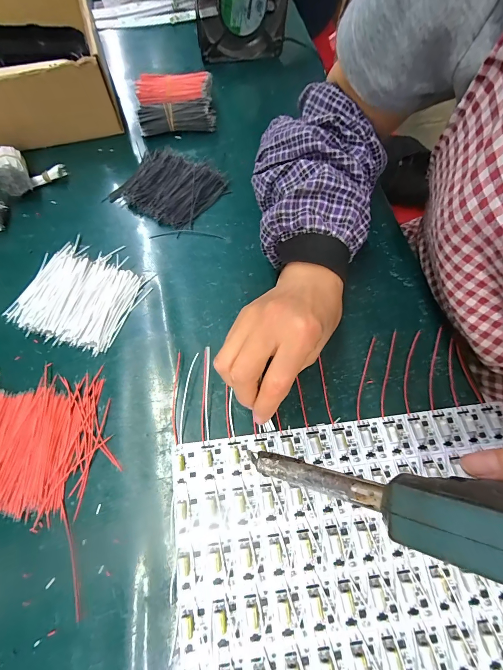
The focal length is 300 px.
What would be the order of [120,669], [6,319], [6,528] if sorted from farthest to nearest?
[6,319] > [6,528] > [120,669]

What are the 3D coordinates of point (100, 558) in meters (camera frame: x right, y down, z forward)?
(-0.112, 0.166, 0.213)

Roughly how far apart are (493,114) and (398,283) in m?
0.153

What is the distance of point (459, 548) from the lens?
120 mm

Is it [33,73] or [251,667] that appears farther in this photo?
[33,73]

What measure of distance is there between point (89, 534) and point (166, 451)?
0.079 metres

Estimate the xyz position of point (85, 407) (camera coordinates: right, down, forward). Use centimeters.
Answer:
(-14.5, 6.4, 25.3)

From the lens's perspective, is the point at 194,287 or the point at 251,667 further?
the point at 194,287

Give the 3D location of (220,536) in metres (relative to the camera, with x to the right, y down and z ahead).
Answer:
(-0.024, 0.154, 0.222)

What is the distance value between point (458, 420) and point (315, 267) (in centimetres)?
18.2

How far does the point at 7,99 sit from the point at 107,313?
9.99 inches

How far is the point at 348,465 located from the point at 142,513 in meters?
0.170

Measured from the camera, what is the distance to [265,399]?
8.40 inches

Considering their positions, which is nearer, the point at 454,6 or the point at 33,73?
the point at 454,6

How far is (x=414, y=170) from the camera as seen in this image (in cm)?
62.3

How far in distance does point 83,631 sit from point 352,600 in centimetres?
18.9

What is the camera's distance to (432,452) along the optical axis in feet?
0.839

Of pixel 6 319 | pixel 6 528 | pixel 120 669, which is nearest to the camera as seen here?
pixel 120 669

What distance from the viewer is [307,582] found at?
0.214 meters

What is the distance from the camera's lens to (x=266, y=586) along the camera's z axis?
0.212m

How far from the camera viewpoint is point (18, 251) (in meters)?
0.315

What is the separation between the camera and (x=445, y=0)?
191 millimetres

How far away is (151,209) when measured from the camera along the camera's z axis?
332 mm
